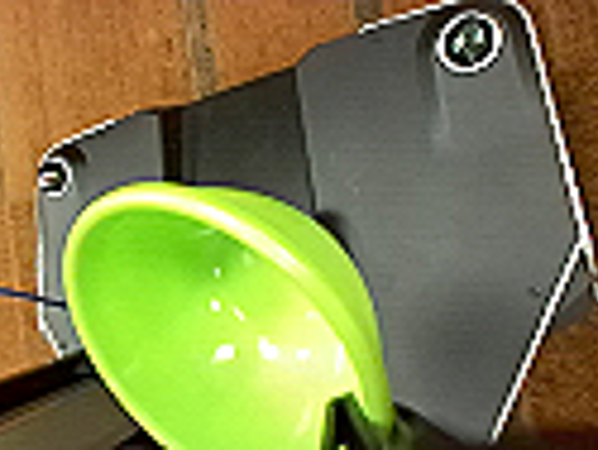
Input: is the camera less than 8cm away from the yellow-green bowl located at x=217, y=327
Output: No
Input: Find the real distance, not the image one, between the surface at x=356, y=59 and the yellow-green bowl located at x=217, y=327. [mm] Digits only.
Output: 366
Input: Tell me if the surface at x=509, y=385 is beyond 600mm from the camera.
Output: No
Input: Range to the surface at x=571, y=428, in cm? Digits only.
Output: 59.1
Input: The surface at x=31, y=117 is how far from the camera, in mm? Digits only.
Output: 1017
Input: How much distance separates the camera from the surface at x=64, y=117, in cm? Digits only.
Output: 97.5
